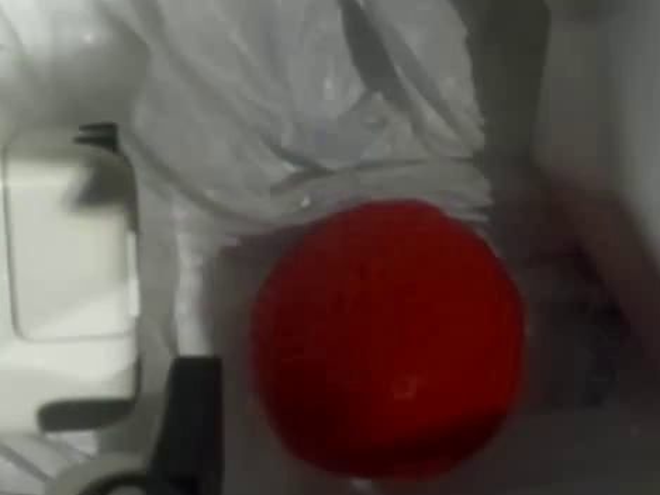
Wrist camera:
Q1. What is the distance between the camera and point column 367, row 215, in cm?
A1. 16.0 cm

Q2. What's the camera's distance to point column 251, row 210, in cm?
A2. 17.6 cm

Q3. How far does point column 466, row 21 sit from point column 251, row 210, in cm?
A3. 4.8 cm

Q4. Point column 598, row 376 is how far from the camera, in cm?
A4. 19.4 cm

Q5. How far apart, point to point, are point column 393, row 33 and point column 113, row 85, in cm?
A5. 4.7 cm

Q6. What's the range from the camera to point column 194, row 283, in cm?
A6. 17.8 cm

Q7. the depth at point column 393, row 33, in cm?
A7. 17.2 cm

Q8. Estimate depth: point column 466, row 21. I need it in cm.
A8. 17.3 cm

